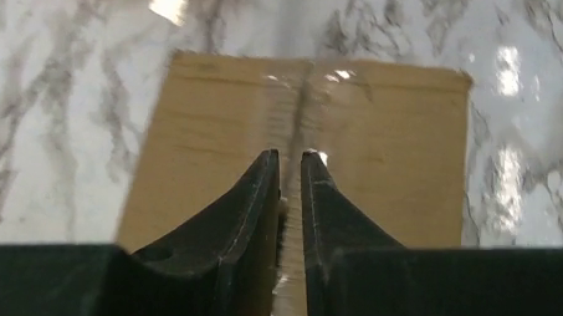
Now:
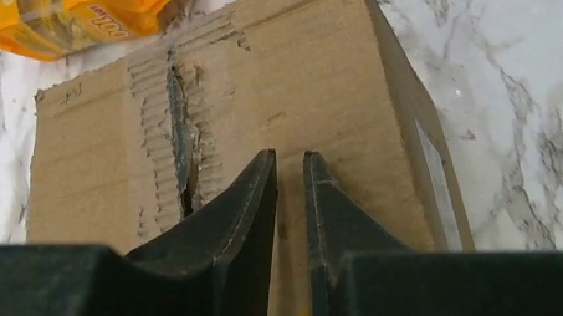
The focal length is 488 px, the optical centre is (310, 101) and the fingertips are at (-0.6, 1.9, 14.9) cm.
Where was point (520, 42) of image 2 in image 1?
[490, 88]
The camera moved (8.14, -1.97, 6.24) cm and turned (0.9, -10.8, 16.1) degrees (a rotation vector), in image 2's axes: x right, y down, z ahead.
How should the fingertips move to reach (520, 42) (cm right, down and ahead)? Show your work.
Same point in image 1: (490, 88)
Lens distortion: small
Corrected for the turn = (490, 88) rotated by (-0.9, 10.8, -16.1) degrees = (591, 27)
Disparity in x = 591 − 520 = 71 px
Pixels from centre = 591 − 310 = 281 px
Depth = (focal length × move right − pixels from centre × move ahead) / disparity = (488 × 8.14 − 281 × 6.24) / 71 = (3972.32 − 1753.44) / 71 = 2218.88 / 71 = 31.3 cm
Right of the camera = (x − centre x) × depth / focal length = (520 − 310) × 31.3 / 488 = 13.5 cm
Down from the camera = (y − centre y) × depth / focal length = (42 − 101) × 31.3 / 488 = -3.8 cm
Offset = (right, down, depth) − fingertips = (13.5, -3.8, 31.3) − (-0.6, 1.9, 14.9) = (14.1, -5.7, 16.4) cm
Between the fingers? no
